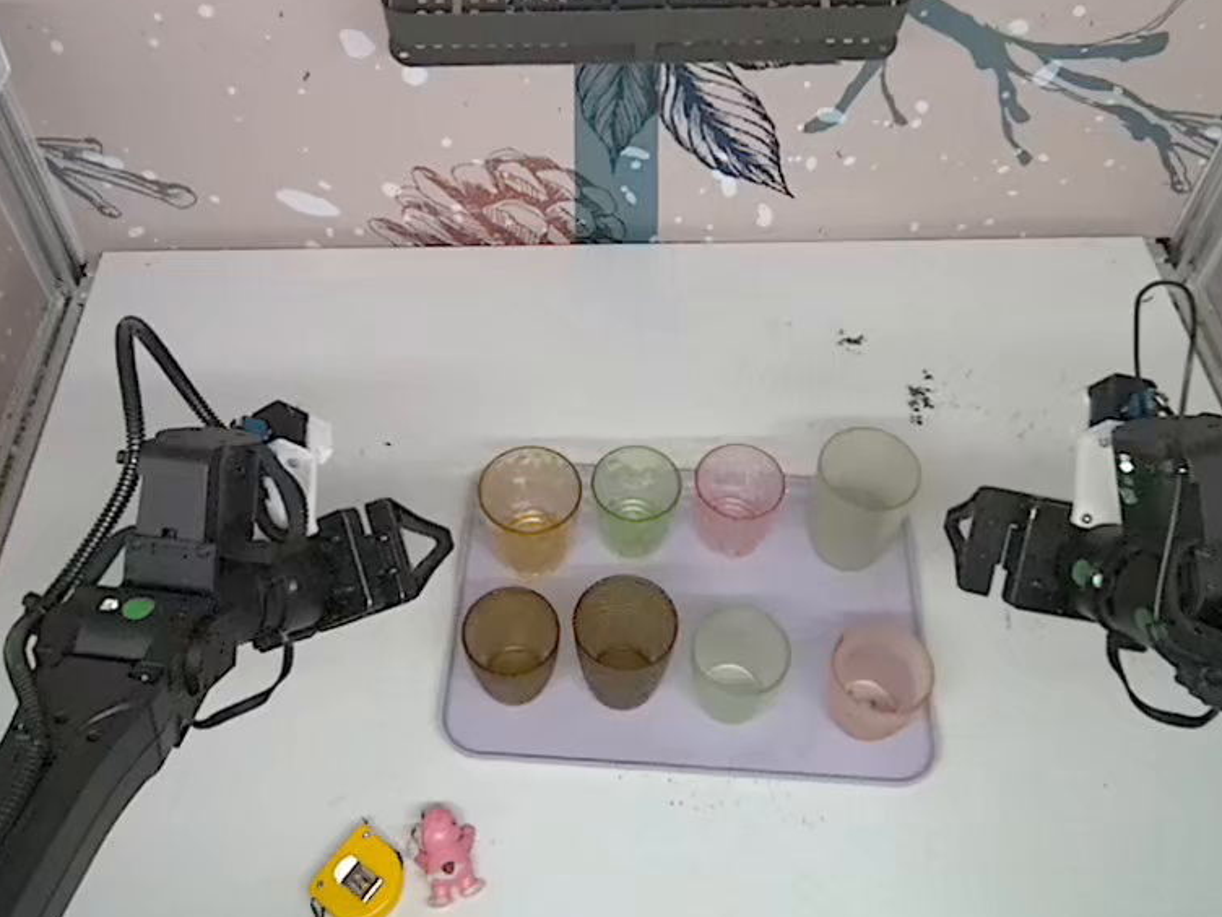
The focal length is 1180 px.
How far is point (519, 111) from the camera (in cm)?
113.4
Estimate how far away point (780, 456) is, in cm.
97.1
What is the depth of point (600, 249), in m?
1.267
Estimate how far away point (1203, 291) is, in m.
1.244
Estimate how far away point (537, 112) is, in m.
1.134
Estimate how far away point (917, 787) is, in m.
0.871
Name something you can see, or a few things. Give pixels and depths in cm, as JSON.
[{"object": "yellow clear glass", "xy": [527, 495], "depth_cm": 95.3}, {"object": "green clear glass", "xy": [636, 490], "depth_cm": 100.2}, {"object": "pale green frosted glass", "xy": [866, 478], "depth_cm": 93.1}, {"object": "pink clear glass", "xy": [740, 496], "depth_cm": 102.1}, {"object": "pink toy figure", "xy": [442, 843], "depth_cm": 83.0}, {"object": "yellow tape measure", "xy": [358, 878], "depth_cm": 81.5}]
